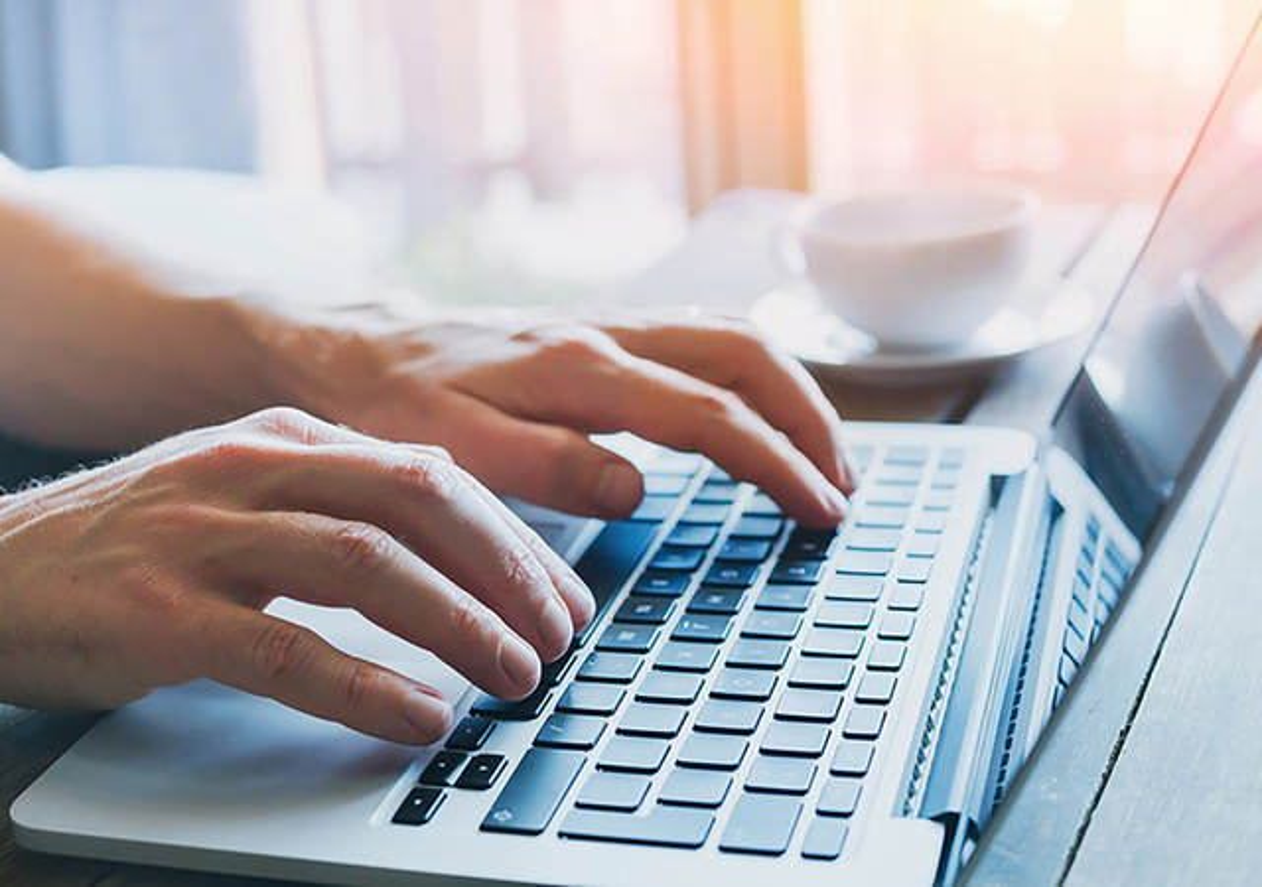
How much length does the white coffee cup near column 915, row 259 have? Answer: 9.9 cm.
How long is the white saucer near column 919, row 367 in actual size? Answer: 13.4 cm.
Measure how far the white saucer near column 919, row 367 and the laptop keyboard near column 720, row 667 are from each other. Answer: 28.1 cm.
